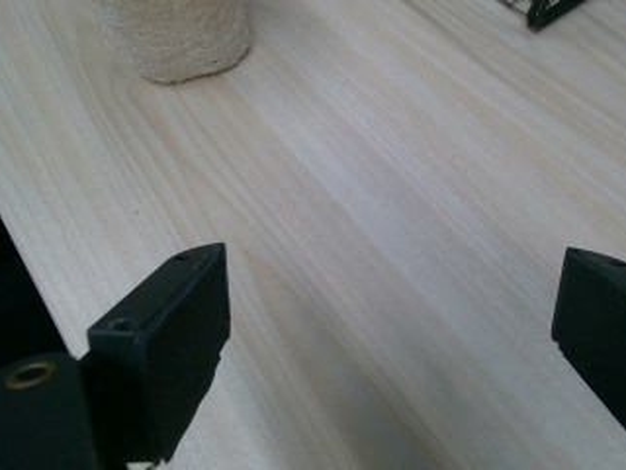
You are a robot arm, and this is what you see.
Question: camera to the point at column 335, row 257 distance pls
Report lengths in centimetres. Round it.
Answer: 16 cm.

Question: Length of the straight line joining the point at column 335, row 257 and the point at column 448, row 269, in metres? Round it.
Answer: 0.04 m.

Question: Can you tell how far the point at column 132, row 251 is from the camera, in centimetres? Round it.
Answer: 17 cm.

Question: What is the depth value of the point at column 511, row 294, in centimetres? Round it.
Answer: 15 cm.

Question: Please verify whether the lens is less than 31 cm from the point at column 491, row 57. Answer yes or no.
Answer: Yes.

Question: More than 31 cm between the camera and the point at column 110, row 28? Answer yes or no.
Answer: No.

